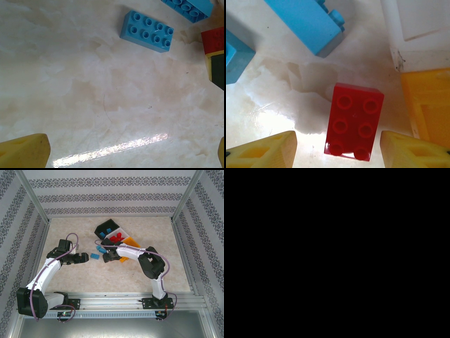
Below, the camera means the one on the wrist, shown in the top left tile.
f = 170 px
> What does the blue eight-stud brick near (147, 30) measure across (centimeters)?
3.6 centimeters
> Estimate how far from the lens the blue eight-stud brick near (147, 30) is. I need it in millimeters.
208 millimeters
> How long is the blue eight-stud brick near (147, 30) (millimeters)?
65 millimeters
